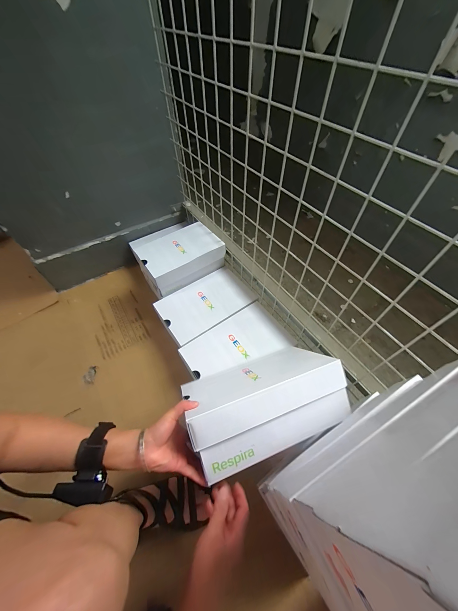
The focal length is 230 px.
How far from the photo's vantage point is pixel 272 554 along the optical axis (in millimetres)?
504

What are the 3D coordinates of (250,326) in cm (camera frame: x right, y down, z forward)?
(6.4, 6.5, 69.8)

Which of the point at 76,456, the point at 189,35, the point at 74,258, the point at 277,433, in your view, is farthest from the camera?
the point at 74,258

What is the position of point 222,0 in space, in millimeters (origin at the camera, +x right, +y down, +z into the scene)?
(-11, -528, 396)

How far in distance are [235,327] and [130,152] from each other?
708 millimetres

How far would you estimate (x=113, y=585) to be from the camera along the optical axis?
182 millimetres

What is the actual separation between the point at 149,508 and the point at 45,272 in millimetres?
879

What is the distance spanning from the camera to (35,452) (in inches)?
12.12

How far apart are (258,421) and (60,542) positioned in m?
0.267

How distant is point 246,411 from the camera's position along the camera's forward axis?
376 millimetres

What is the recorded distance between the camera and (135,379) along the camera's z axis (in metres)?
0.770

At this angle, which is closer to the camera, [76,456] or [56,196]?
[76,456]

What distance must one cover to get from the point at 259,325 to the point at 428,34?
3.285 ft

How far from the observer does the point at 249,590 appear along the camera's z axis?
479 millimetres

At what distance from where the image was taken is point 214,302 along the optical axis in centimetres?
76.0

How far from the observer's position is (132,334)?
0.822 m

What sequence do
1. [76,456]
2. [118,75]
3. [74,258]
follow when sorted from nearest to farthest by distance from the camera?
[76,456], [118,75], [74,258]

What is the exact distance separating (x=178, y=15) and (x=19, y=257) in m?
1.188

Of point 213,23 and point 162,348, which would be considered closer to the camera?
point 213,23

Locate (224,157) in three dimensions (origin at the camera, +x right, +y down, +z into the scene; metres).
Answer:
(-0.013, -0.376, 0.580)

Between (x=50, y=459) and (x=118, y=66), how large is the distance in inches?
39.05

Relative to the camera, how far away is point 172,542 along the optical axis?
1.641 ft

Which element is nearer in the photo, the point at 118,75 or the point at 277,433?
the point at 277,433
